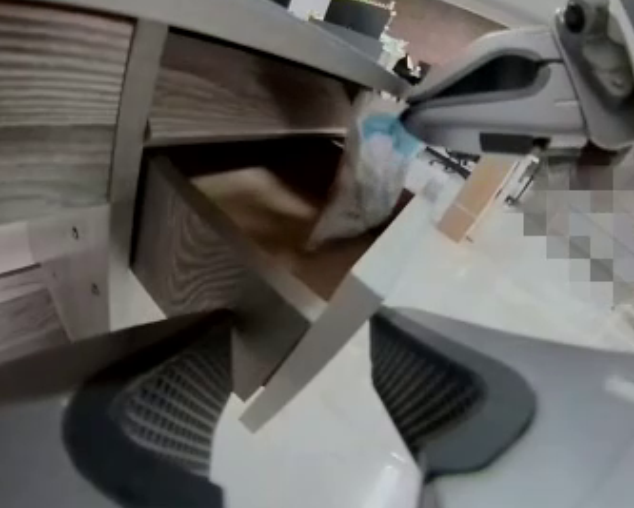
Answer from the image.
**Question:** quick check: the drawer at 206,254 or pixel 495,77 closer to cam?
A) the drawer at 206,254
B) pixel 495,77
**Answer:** A

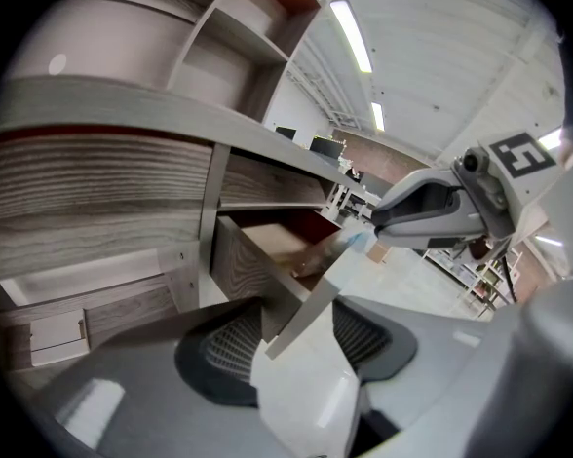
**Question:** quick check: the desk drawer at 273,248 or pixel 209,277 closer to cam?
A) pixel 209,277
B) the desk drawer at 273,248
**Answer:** A

